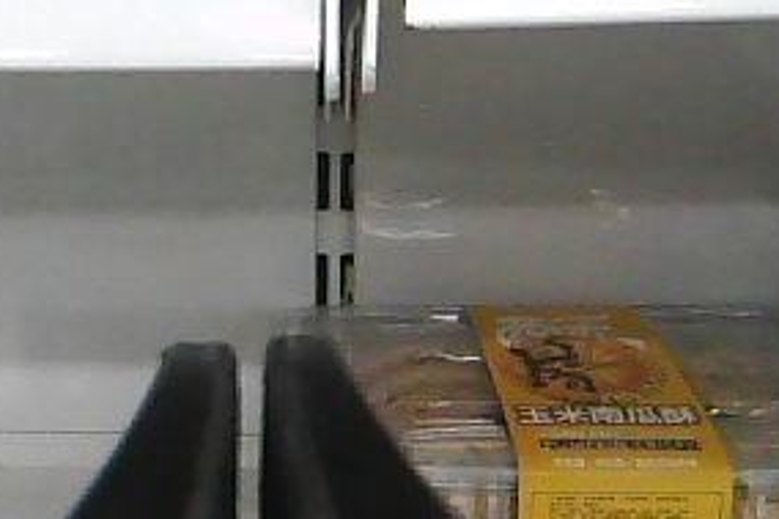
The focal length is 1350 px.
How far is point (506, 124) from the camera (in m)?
0.605
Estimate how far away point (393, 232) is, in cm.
61.8
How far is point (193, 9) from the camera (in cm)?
25.7
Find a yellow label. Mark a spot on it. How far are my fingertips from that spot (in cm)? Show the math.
Where the fingertips would meet: pixel (245, 442), depth ≈ 12.0 cm
Yellow label: pixel (615, 462), depth ≈ 46.4 cm
Forward = object depth - fingertip depth = 46.4 - 12.0 = 34.4 cm
Right of the fingertips ≈ 12.7 cm
Down from the fingertips ≈ 9.2 cm
Straight-line distance = sqrt(forward^2 + right^2 + down^2) = sqrt(34.4^2 + 12.7^2 + 9.2^2) = 37.8 cm
